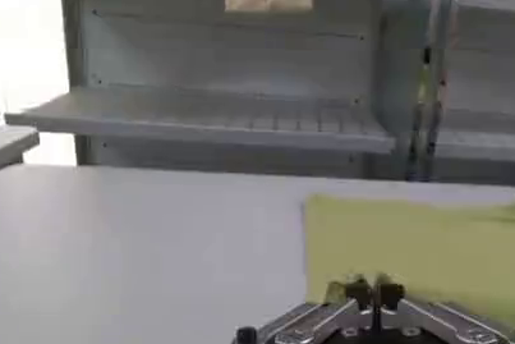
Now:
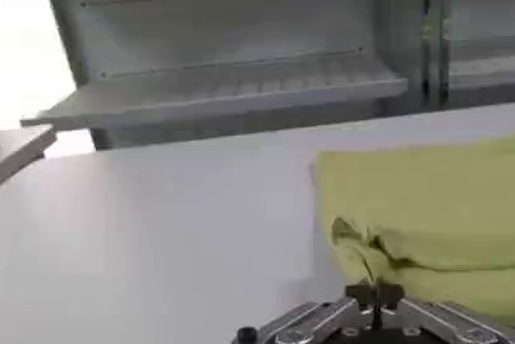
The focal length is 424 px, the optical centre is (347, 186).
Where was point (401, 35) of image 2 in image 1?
[397, 97]
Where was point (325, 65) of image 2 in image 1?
[320, 112]
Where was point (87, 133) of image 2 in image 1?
[71, 139]
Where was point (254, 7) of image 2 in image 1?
[262, 45]
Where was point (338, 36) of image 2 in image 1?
[336, 86]
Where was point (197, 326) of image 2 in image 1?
out of view
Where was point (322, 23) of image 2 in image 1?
[324, 71]
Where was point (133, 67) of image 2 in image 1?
[131, 80]
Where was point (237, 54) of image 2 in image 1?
[236, 85]
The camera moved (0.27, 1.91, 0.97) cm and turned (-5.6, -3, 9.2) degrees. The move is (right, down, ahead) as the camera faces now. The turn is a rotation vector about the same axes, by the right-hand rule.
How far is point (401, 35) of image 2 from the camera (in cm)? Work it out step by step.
Match in image 1: (397, 97)
Lens distortion: small
Corrected for the turn = (397, 97) rotated by (5.6, 3, -9.2) degrees = (402, 43)
Parallax in y = 43 - 35 = 8 px, too small to triangulate
Depth ~ 104.7 cm
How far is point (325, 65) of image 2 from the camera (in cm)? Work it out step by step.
Match in image 1: (320, 112)
Lens distortion: small
Corrected for the turn = (320, 112) rotated by (5.6, 3, -9.2) degrees = (327, 72)
Parallax in y = 72 - 65 = 7 px, too small to triangulate
Depth ~ 123.1 cm
